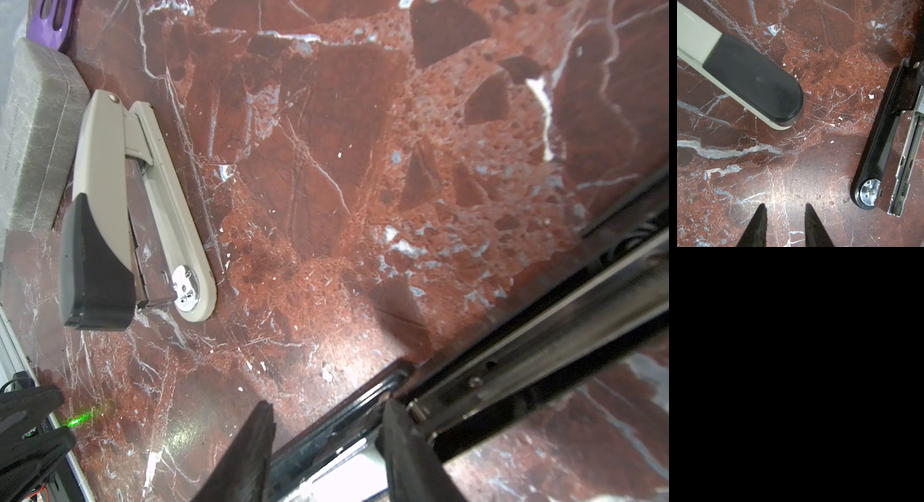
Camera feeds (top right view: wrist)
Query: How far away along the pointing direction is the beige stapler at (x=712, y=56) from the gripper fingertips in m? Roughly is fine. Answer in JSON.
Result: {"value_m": 0.04}
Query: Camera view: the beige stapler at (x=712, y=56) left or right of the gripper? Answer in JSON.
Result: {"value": "left"}
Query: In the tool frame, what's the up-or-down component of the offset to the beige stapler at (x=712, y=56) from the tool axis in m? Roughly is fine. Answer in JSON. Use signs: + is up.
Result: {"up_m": 0.08}
